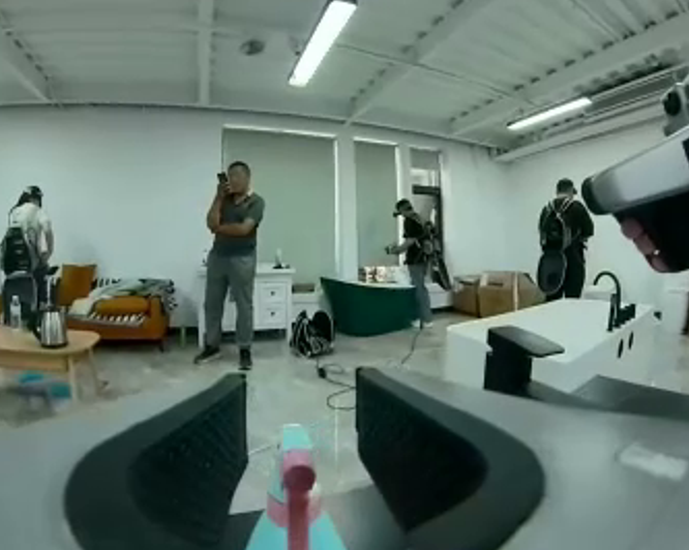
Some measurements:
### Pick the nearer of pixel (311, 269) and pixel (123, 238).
pixel (123, 238)

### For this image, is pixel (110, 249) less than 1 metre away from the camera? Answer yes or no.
no

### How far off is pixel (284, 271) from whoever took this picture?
3.27 metres

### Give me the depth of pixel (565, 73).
2.72 metres

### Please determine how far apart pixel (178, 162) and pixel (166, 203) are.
0.52 metres

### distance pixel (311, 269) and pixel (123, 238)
2.35 metres

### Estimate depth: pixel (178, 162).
3.12 metres

